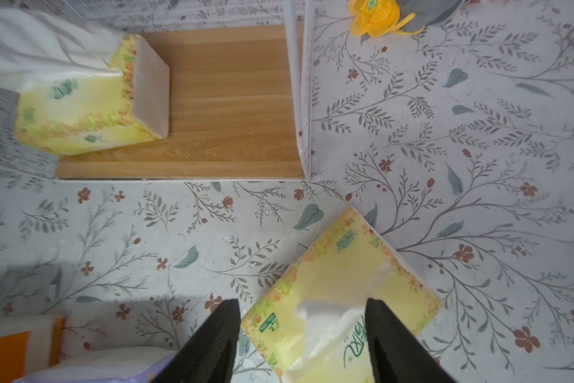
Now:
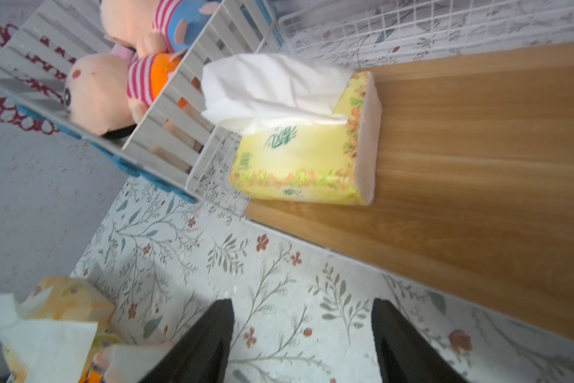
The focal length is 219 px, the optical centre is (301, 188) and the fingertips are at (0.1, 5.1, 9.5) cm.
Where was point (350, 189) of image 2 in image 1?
[135, 124]
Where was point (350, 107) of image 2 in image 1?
[124, 62]
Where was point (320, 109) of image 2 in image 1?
[97, 64]
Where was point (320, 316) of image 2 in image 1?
[145, 226]
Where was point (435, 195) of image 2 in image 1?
[208, 123]
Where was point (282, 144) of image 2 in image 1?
[65, 95]
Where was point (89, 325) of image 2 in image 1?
out of view
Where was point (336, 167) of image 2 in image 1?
[117, 108]
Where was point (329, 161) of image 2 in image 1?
[111, 104]
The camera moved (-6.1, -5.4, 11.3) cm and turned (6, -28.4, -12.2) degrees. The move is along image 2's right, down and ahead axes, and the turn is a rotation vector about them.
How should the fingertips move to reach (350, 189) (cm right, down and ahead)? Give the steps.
Same point in image 1: (135, 124)
Lens distortion: small
Corrected for the turn = (135, 124) rotated by (-6, 28.4, 12.2) degrees = (279, 141)
Shift in x = 279 - 350 = -71 px
Pixels from centre = 279 - 301 = -22 px
Depth = (focal length * move right - pixels from centre * move ahead) / shift = (219 * (-6.1) - (-22) * 11.3) / (-71) = (-1335.9 - (-248.6)) / (-71) = -1087.3 / (-71) = 15.3 cm
Right of the camera = (x - centre x) * depth / focal length = (350 - 301) * 15.3 / 219 = 3.4 cm
Down from the camera = (y - centre y) * depth / focal length = (189 - 188) * 15.3 / 219 = 0.1 cm
Offset = (right, down, depth) - fingertips = (3.4, 0.1, 15.3) - (0.1, 5.1, 9.5) = (3.3, -5.0, 5.8) cm
Between the fingers? no
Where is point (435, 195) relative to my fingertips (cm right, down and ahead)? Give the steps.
Same point in image 1: (208, 123)
Lens distortion: small
Corrected for the turn = (208, 123) rotated by (-6, 28.4, 12.2) degrees = (334, 145)
Shift in x = 334 - 435 = -101 px
Pixels from centre = 334 - 301 = 33 px
Depth = (focal length * move right - pixels from centre * move ahead) / shift = (219 * (-6.1) - 33 * 11.3) / (-101) = (-1335.9 - 372.9) / (-101) = -1708.8 / (-101) = 16.9 cm
Right of the camera = (x - centre x) * depth / focal length = (435 - 301) * 16.9 / 219 = 10.3 cm
Down from the camera = (y - centre y) * depth / focal length = (195 - 188) * 16.9 / 219 = 0.5 cm
Offset = (right, down, depth) - fingertips = (10.3, 0.5, 16.9) - (0.1, 5.1, 9.5) = (10.2, -4.6, 7.4) cm
Between the fingers? no
